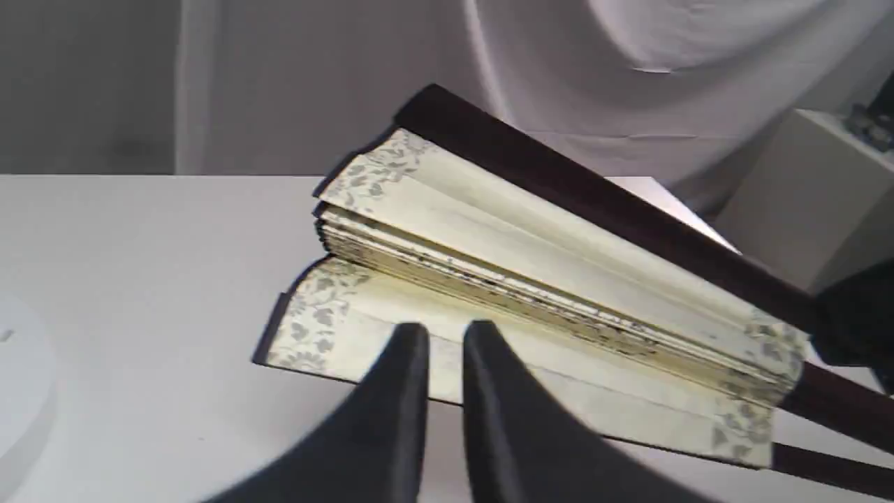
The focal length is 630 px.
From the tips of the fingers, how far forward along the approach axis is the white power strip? 146 mm.
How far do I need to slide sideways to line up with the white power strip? 188 mm left.
